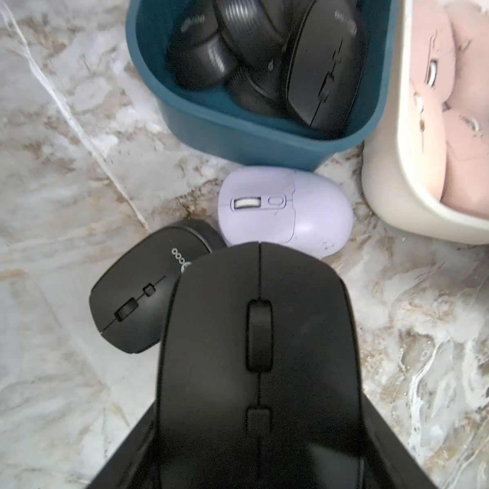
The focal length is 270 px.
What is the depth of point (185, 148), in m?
0.219
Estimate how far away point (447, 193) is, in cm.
23.2
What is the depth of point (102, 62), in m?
0.218
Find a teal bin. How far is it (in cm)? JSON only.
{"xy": [207, 121], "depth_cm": 15.8}
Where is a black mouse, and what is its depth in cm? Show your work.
Pixel: (259, 381)
Edge pixels: (159, 366), (358, 365)
Span in pixels = √((358 - 159)² + (366 - 365)²) = 199 px
Actual span ≈ 5.5 cm
Distance = focal length · actual span / span in pixels = 270 · 5.5 / 199 = 7.5 cm
